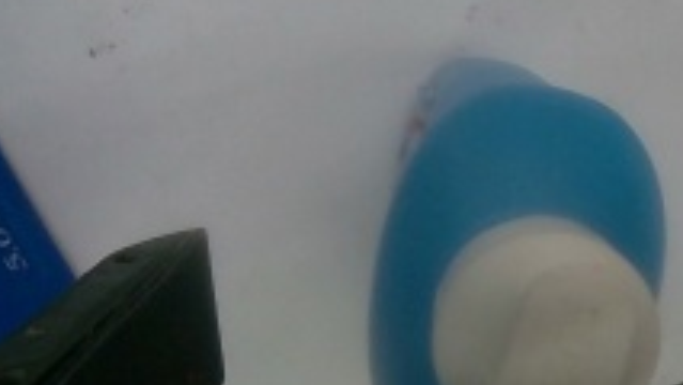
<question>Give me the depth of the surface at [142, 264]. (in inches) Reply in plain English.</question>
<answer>Roughly 3.7 inches.</answer>
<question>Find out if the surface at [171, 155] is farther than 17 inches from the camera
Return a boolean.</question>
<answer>False</answer>
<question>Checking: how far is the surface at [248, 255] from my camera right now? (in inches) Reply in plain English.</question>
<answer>The camera is 12.9 inches from the surface at [248, 255].</answer>
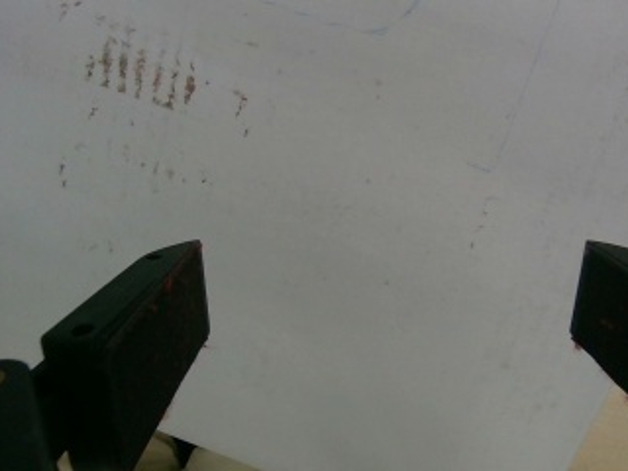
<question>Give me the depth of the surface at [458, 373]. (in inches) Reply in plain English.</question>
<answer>Roughly 11.8 inches.</answer>
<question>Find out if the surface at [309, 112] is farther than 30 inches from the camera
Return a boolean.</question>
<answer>False</answer>
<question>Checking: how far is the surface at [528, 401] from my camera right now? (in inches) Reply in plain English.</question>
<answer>The camera is 11.6 inches from the surface at [528, 401].</answer>
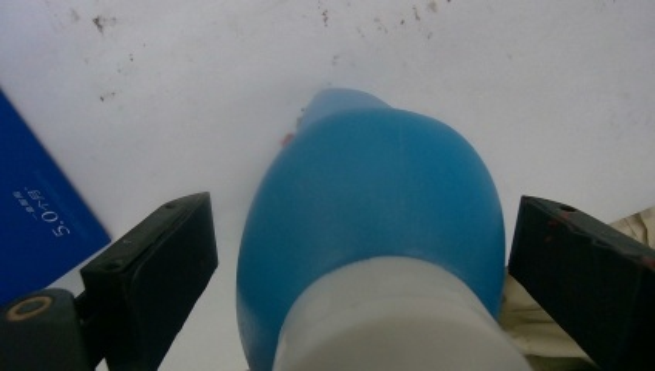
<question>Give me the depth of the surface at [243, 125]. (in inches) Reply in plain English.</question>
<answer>Roughly 9.6 inches.</answer>
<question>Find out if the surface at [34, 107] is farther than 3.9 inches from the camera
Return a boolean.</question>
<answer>True</answer>
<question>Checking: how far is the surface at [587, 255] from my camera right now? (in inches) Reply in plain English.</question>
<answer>The camera is 2.8 inches from the surface at [587, 255].</answer>
